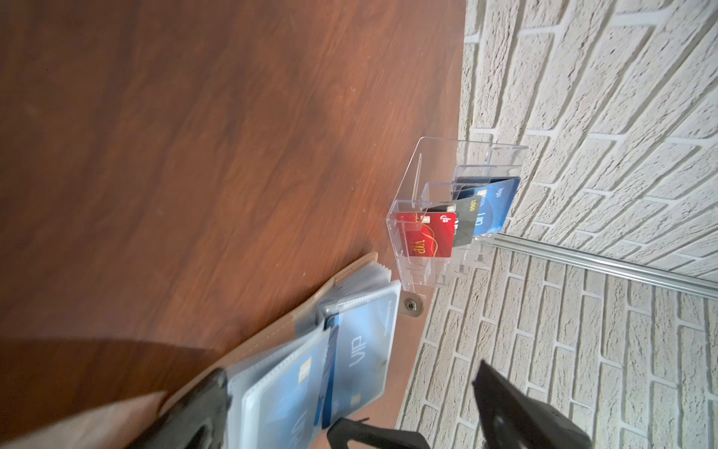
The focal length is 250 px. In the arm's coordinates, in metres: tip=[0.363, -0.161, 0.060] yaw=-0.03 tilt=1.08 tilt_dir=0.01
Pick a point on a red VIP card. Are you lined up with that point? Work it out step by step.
Red VIP card: at (430, 228)
Spot straight below the gripper: (266, 329)
Gap right in the image ≈ 0.180 m
Gap up in the image ≈ -0.019 m, after correcting for the viewing angle (in raw pixels, the point is above the landing spot)
Image right, in the arm's axes = (cos(yaw), sin(yaw)) = (cos(-0.03), sin(-0.03)) = (1.000, -0.030)
Image up, in the arm's axes = (-sin(yaw), cos(yaw)) = (0.030, 1.000)
Move = gap right × image right + gap up × image up = 0.180 × (1.000, -0.030) + (-0.019) × (0.030, 1.000) = (0.179, -0.024) m
New position = tip + move = (0.363, -0.161) + (0.179, -0.024) = (0.542, -0.185) m
Length of the move = √(0.179² + (-0.024)²) = 0.181 m
Lined up (within 0.02 m)? 0.181 ≥ 0.02, so no
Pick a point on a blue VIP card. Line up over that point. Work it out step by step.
Blue VIP card: at (497, 194)
Spot straight below the gripper: (266, 329)
Gap right in the image ≈ 0.217 m
Gap up in the image ≈ 0.013 m
Image right, in the arm's axes = (cos(yaw), sin(yaw)) = (cos(-0.03), sin(-0.03)) = (1.000, -0.030)
Image up, in the arm's axes = (-sin(yaw), cos(yaw)) = (0.030, 1.000)
Move = gap right × image right + gap up × image up = 0.217 × (1.000, -0.030) + 0.013 × (0.030, 1.000) = (0.217, 0.006) m
New position = tip + move = (0.363, -0.161) + (0.217, 0.006) = (0.580, -0.155) m
Length of the move = √(0.217² + 0.006²) = 0.217 m
Lined up already (within 0.02 m)? 0.217 ≥ 0.02, so no
